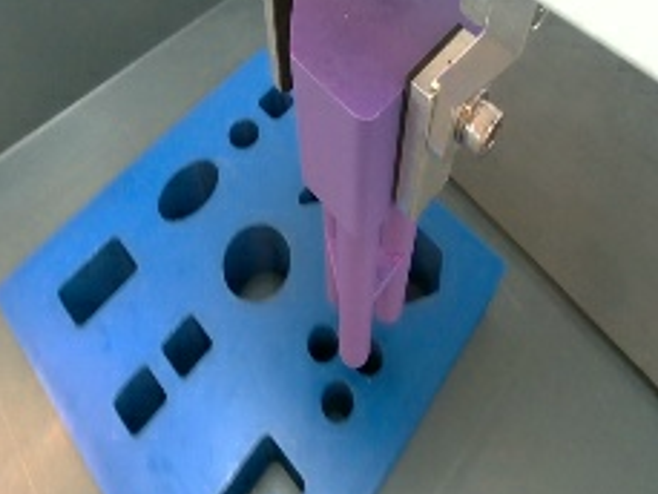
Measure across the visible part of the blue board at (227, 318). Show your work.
Real span ≈ 22.7 cm
Opposite edges: (101, 193), (384, 475)
Span in the image = √((384 - 101)² + (475 - 193)²) = 400 px
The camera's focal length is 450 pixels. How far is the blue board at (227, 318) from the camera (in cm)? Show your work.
Depth = focal length × real span / span in the image = 450 × 22.7 / 400 = 25.5 cm
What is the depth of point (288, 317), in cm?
26.8
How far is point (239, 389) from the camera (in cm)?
24.9
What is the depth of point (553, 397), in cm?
29.8
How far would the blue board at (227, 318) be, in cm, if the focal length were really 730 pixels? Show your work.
Depth = focal length × real span / span in the image = 730 × 22.7 / 400 = 41.4 cm
